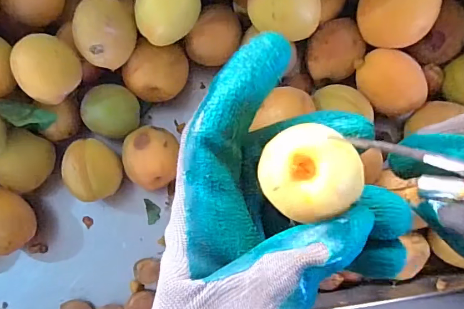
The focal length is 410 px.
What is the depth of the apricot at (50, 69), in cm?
26.1
